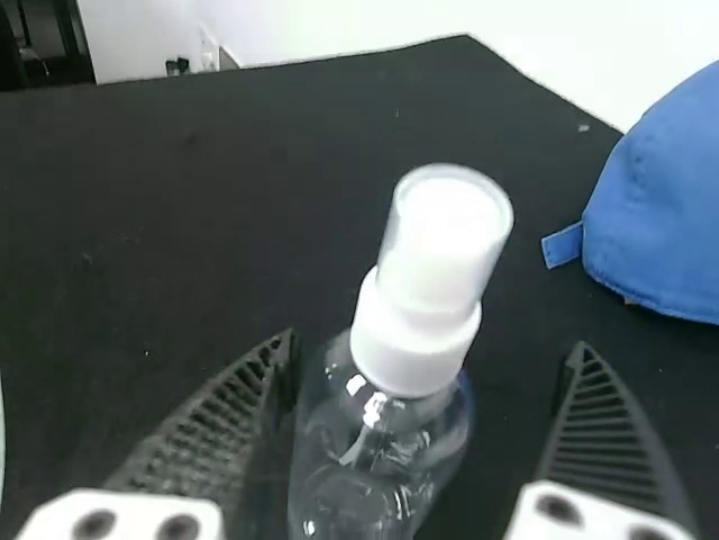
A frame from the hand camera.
- 3D distance between the capped bottle near (416, 372) and the spot at pixel (229, 479) (cm): 4.4
- the spot at pixel (256, 446) depth (cm): 9.5
- the spot at pixel (309, 28) behind the capped bottle near (416, 372) (depth) (cm): 72.6
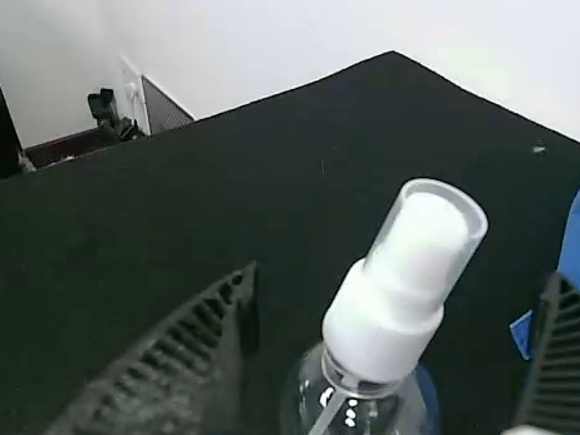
- 3D distance between the spot at pixel (556, 0) and the spot at pixel (550, 189) (cm): 14.2
- the spot at pixel (118, 295) depth (cm): 30.1
- the spot at pixel (74, 38) behind the spot at pixel (38, 179) (depth) (cm): 111.7
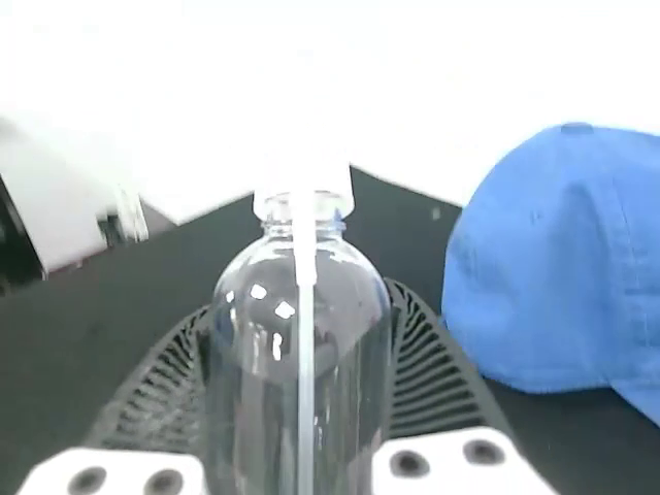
- 3D distance between the spot at pixel (116, 106) and the spot at pixel (399, 221) (cm): 83.6
- the spot at pixel (364, 71) depth (cm): 48.9
- the spot at pixel (393, 258) behind the spot at pixel (572, 457) (depth) (cm): 17.6
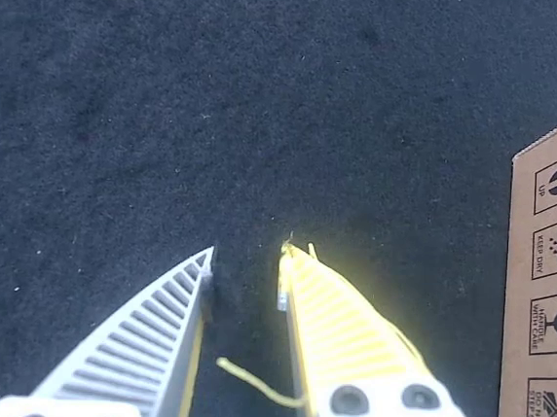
- 3D distance between the box near (554, 294) and the spot at pixel (192, 121) (cm): 16.8
- the spot at pixel (192, 121) depth (cm): 19.8
